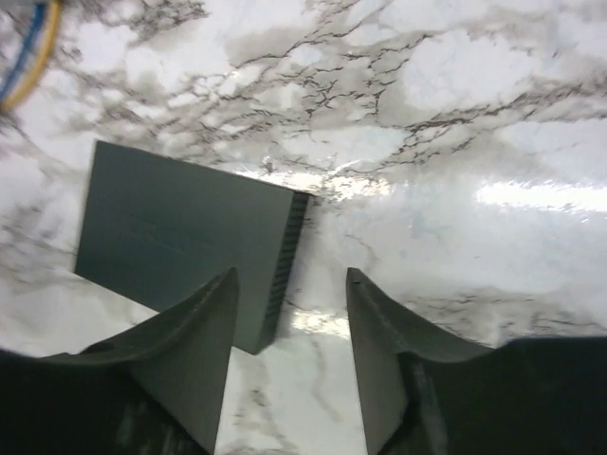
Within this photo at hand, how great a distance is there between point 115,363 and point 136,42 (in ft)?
0.949

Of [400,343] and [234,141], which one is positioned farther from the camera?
[234,141]

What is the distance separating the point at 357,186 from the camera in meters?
0.218

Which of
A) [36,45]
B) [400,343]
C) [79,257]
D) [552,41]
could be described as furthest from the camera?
[36,45]

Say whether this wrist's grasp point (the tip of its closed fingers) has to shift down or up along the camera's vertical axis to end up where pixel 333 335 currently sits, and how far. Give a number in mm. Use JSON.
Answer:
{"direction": "down", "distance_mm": 44}

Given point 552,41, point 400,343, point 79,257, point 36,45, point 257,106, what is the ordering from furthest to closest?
1. point 36,45
2. point 79,257
3. point 257,106
4. point 552,41
5. point 400,343

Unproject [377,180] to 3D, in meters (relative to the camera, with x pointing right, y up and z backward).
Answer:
(0.041, 0.028, -0.214)

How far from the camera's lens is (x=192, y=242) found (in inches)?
9.09

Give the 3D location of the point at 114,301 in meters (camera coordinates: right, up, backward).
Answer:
(-0.149, -0.056, -0.288)

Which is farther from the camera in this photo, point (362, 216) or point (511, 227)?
point (362, 216)

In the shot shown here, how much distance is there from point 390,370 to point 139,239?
0.217 m

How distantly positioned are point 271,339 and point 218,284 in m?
0.121

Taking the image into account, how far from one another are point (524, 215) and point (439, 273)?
0.052m

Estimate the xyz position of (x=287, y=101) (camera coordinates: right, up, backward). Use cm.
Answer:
(-1.1, 8.0, -23.3)

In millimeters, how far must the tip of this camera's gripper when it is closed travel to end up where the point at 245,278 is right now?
75

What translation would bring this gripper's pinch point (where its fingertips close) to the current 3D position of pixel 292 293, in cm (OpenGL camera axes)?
(-0.2, -2.0, -8.5)

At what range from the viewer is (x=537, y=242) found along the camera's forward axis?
0.186m

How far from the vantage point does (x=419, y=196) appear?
0.206 meters

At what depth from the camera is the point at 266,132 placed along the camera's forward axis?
0.239 m

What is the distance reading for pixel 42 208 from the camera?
1.038ft

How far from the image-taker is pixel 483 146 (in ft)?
0.637

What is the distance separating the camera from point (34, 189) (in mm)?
319

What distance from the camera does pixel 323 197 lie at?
226 millimetres

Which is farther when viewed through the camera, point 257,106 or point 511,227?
point 257,106

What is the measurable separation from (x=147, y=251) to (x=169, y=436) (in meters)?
0.190

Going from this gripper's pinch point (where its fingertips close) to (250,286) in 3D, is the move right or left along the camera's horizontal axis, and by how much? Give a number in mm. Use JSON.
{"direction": "left", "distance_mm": 26}
